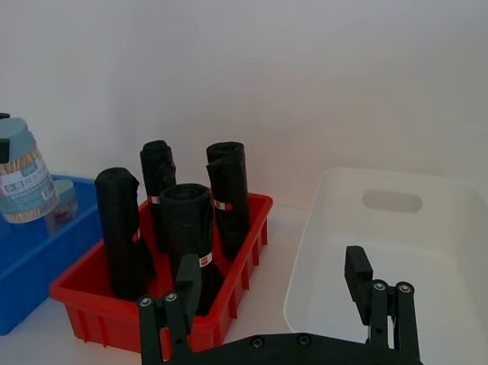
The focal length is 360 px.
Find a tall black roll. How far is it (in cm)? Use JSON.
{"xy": [185, 202], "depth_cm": 32.2}
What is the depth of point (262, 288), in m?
0.44
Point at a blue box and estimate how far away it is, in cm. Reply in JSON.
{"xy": [24, 272], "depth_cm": 38.5}
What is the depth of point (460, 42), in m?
0.45
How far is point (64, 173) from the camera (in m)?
0.75
